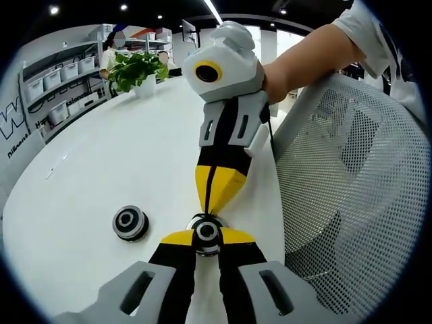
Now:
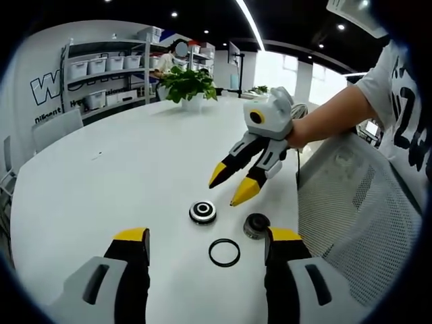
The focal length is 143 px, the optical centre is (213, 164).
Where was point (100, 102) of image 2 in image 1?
[62, 114]
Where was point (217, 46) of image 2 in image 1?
[173, 29]
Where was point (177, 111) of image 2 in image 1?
[131, 101]
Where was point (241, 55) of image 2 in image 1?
[197, 31]
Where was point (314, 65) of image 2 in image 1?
[278, 31]
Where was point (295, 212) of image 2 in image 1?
[275, 199]
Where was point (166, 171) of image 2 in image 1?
[103, 173]
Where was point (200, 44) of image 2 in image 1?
[155, 30]
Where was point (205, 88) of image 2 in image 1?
[155, 68]
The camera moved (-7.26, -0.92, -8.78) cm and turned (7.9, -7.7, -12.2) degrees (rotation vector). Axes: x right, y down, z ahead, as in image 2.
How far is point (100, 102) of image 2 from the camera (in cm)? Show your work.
Same point in image 1: (62, 114)
Lens distortion: too large to triangulate
Depth ≈ 150.1 cm
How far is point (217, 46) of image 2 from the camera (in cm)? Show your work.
Same point in image 1: (173, 29)
Lens distortion: too large to triangulate
Depth ≈ 404.5 cm
